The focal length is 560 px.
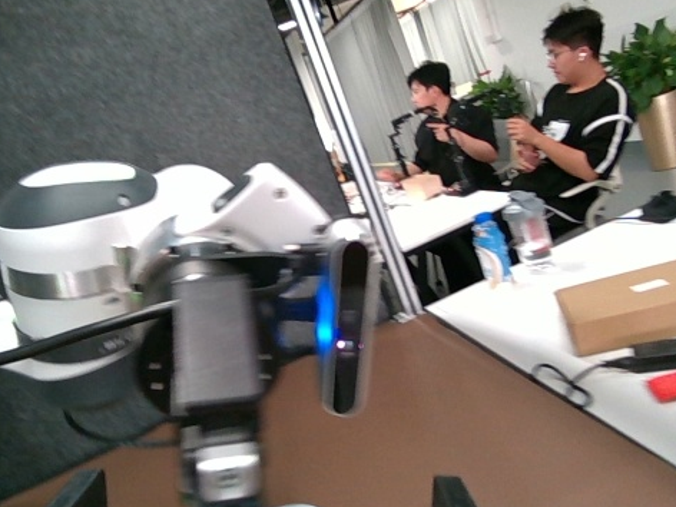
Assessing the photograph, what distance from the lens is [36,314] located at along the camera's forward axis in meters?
0.313

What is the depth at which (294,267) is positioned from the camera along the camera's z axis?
0.295m

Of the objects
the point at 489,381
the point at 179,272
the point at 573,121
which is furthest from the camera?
the point at 573,121

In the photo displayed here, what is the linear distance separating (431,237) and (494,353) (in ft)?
3.437

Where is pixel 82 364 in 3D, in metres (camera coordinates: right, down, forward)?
(-0.144, 0.063, 0.302)

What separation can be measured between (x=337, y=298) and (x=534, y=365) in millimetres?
816

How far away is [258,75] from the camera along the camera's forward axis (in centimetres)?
135.5

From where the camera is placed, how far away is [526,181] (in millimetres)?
2664

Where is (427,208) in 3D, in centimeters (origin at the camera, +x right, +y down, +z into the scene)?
(40.0, -20.0, 253.5)

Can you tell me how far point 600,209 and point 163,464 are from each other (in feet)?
7.199

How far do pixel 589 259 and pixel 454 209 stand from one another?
1.037 m

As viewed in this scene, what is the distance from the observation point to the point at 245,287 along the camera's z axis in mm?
277

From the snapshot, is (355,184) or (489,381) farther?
(355,184)

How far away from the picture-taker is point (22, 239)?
0.988 feet

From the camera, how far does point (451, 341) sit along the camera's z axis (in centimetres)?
120.7

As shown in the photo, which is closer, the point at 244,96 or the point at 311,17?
the point at 311,17

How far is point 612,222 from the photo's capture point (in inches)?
59.96

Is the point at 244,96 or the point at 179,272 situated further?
the point at 244,96

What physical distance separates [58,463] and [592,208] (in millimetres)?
2291

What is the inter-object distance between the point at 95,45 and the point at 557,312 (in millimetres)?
1177

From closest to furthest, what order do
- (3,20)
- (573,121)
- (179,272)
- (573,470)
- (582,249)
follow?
(179,272) < (573,470) < (3,20) < (582,249) < (573,121)

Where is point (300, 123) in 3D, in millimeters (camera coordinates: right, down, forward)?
(-96, -319, 1387)

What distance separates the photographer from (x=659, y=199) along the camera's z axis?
1.465 meters
